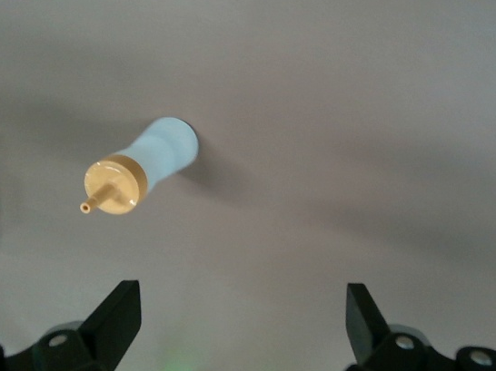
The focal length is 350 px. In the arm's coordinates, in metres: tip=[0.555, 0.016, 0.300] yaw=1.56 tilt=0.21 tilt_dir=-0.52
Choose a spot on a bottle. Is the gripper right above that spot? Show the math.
Bottle: pixel (120, 180)
Where the gripper would land: (282, 139)
Error right in the picture ≈ -0.138 m
Error up in the picture ≈ -0.001 m
Picture right, in the arm's axes = (cos(yaw), sin(yaw)) = (cos(1.56), sin(1.56)) = (0.011, 1.000)
Picture up, in the arm's axes = (-sin(yaw), cos(yaw)) = (-1.000, 0.011)
Move = error right × picture right + error up × picture up = -0.138 × (0.011, 1.000) + (-0.001) × (-1.000, 0.011) = (-0.001, -0.138) m
New position = tip + move = (0.555, 0.016) + (-0.001, -0.138) = (0.554, -0.122) m
Length of the move = √((-0.001)² + (-0.138)²) = 0.138 m
Lined up (within 0.02 m)? 0.138 ≥ 0.02, so no
